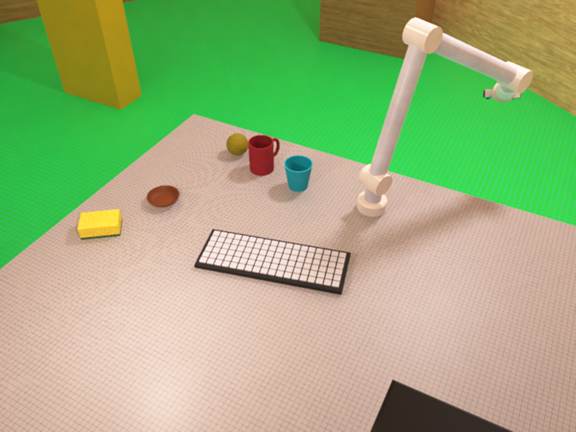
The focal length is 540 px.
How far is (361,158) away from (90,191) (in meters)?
1.352

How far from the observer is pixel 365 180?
1391 mm

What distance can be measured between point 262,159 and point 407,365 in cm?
71.2

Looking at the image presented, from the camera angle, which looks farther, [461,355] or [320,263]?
[320,263]

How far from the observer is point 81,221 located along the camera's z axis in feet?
4.508

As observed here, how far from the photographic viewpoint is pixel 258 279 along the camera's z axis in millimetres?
1273

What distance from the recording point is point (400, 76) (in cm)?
124.9

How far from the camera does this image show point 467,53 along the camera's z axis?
1.256 meters

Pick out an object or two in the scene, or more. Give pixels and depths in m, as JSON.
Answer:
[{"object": "bowl", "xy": [163, 196], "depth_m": 1.503}, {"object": "ball", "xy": [237, 144], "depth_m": 1.607}, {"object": "keyboard", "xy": [275, 261], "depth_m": 1.297}, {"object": "cup", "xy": [298, 178], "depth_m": 1.479}]

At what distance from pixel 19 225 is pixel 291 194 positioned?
1506mm

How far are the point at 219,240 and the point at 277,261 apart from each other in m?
0.161

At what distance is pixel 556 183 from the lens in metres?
2.625

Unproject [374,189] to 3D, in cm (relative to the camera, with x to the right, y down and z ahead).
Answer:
(22.0, -6.7, 137.4)

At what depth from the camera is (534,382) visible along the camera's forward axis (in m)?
1.073

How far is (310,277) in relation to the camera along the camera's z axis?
1.259 meters

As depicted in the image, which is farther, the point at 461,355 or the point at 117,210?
the point at 117,210

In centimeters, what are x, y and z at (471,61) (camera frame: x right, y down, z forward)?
(43.1, -36.3, 127.3)

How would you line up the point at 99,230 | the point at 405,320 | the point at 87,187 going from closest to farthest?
the point at 405,320, the point at 99,230, the point at 87,187
